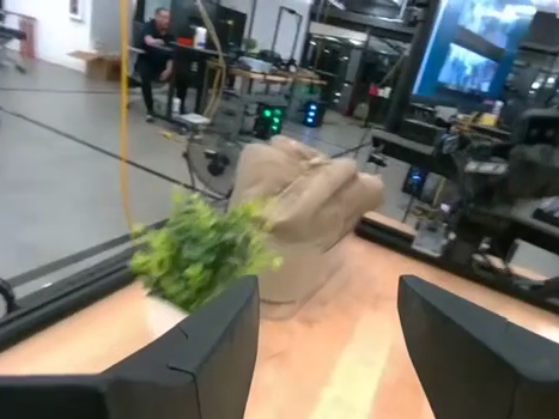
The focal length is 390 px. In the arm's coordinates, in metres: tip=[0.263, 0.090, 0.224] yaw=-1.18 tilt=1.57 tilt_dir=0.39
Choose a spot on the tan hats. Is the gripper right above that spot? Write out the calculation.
Tan hats: at (297, 216)
Going straight down, the gripper lands: below the image
Gap right in the image ≈ 0.023 m
Gap up in the image ≈ 0.349 m
Image right, in the arm's axes = (cos(yaw), sin(yaw)) = (cos(-1.18), sin(-1.18)) = (0.381, -0.925)
Image up, in the arm's axes = (-sin(yaw), cos(yaw)) = (0.925, 0.381)
Move = gap right × image right + gap up × image up = 0.023 × (0.381, -0.925) + 0.349 × (0.925, 0.381) = (0.332, 0.112) m
Target = tip + move = (0.263, 0.090) + (0.332, 0.112) = (0.595, 0.202) m
Distance to move = √(0.332² + 0.112²) = 0.350 m
Lined up (within 0.02 m)? 0.350 ≥ 0.02, so no
